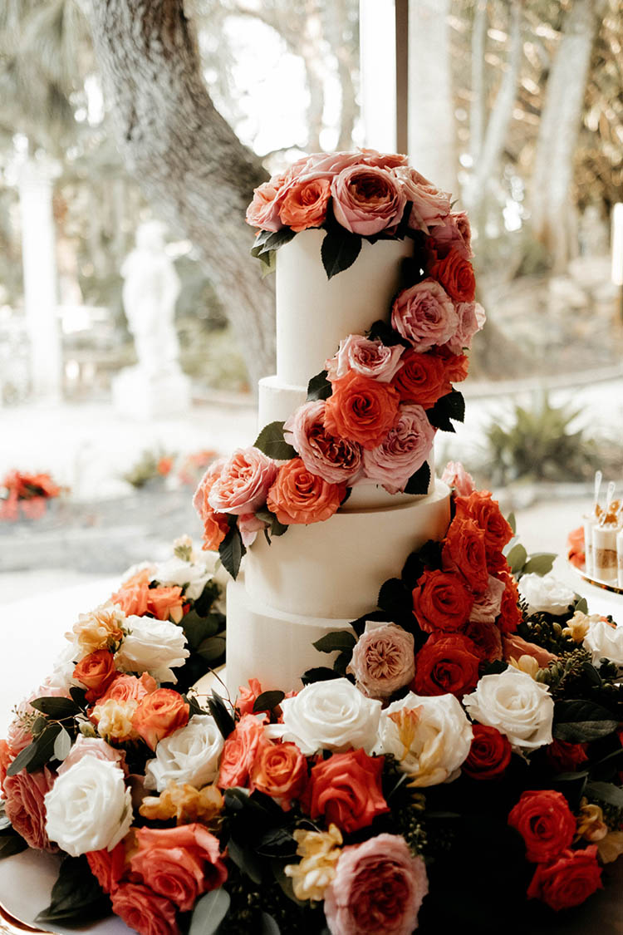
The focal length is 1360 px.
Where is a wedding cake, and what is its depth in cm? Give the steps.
Location: (348, 409)
Endpoints: (285, 686), (393, 158)
Size in the image = √((393 − 285)² + (686 − 158)²) = 539 px
True size ≈ 57.3 cm
Depth = focal length × true size / size in the image = 1360 × 57.3 / 539 = 144.6 cm
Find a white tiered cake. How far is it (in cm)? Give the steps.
Location: (365, 522)
Endpoints: (298, 686), (365, 241)
Size in the image = √((365 − 298)² + (686 − 241)²) = 450 px
True size ≈ 48.6 cm
Depth = focal length × true size / size in the image = 1360 × 48.6 / 450 = 146.9 cm
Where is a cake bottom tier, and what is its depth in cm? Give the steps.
Location: (271, 642)
Endpoints: (227, 629), (332, 660)
Size in the image = √((332 − 227)² + (660 − 629)²) = 109 px
True size ≈ 12.0 cm
Depth = focal length × true size / size in the image = 1360 × 12.0 / 109 = 149.7 cm
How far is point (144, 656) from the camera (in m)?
1.482
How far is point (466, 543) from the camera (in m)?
1.462
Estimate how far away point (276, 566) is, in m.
1.482
